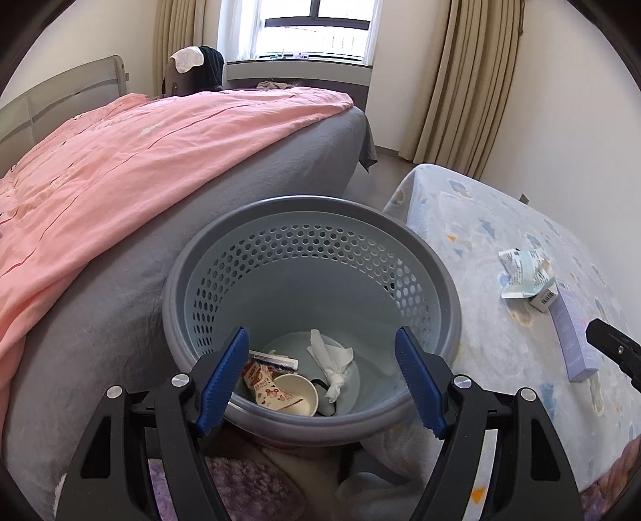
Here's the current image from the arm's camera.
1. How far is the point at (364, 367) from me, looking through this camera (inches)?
About 15.8 inches.
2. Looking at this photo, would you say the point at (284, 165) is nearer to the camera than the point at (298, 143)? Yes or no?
Yes.
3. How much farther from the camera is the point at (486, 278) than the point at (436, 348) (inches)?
About 3.3 inches.
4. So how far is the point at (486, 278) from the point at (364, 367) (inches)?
About 9.8 inches.
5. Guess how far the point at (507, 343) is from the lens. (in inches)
About 7.6 inches.
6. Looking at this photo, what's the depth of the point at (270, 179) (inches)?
About 13.8 inches.
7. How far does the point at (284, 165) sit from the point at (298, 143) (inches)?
About 4.2 inches.
